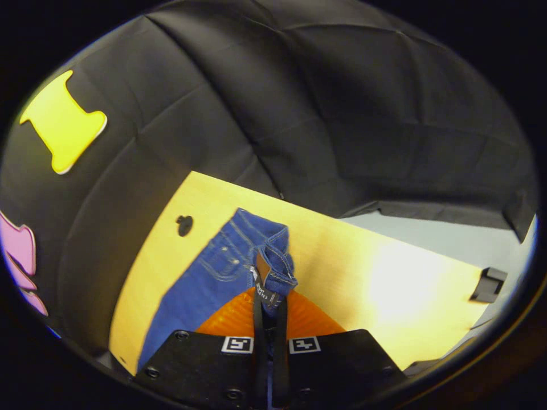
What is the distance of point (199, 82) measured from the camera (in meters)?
0.39

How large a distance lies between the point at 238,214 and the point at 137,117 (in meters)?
0.36

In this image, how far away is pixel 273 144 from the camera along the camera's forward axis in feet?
1.99

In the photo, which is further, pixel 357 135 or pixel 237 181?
pixel 237 181

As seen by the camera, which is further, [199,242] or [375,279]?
[199,242]

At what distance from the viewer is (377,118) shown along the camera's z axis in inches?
16.32

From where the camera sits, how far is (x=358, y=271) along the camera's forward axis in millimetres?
205

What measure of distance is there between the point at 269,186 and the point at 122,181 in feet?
1.96

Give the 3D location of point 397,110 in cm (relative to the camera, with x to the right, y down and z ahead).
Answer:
(35.4, -30.3, 35.6)

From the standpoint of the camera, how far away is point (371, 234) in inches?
8.91

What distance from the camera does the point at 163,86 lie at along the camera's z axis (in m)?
0.31

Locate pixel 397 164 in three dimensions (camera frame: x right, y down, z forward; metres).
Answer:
(0.462, -0.170, 0.548)

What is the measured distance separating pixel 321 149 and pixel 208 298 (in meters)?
0.60

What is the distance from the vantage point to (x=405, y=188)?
0.64m

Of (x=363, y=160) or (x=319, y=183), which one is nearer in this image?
(x=363, y=160)

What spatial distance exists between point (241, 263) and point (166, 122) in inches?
16.63

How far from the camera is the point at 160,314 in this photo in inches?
9.27
